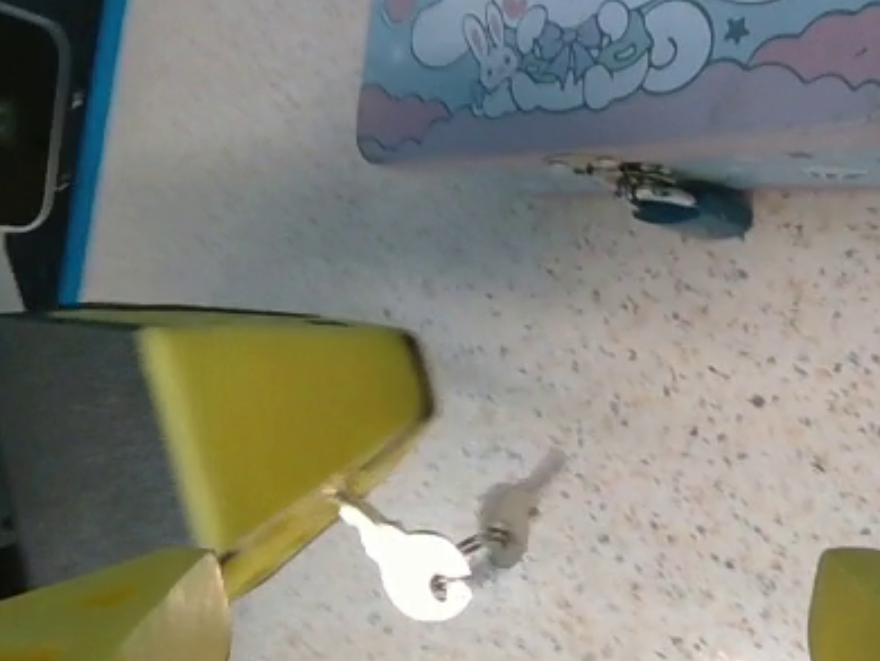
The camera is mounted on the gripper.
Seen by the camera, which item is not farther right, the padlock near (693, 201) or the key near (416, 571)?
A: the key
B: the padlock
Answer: A: the key
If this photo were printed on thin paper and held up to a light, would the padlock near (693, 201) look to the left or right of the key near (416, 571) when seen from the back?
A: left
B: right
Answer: A: left
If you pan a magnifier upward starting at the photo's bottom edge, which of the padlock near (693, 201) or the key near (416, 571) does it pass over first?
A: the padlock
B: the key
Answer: B: the key
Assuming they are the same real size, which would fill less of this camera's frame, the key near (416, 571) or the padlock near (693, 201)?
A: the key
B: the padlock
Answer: B: the padlock
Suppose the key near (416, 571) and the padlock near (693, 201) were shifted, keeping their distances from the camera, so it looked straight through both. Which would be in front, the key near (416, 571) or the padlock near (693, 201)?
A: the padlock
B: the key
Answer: B: the key
